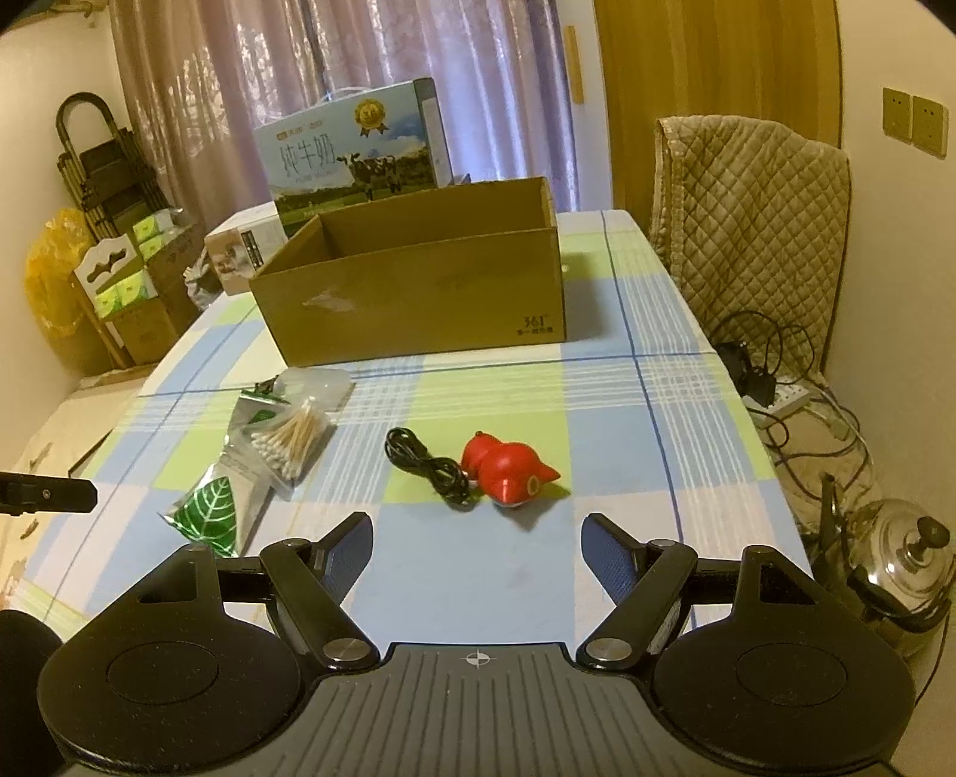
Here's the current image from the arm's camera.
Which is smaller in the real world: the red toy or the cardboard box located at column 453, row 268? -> The red toy.
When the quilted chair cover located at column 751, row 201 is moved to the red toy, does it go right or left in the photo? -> Left.
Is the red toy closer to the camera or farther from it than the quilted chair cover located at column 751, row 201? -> Closer.
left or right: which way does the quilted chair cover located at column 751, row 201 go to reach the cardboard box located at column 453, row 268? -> Left.
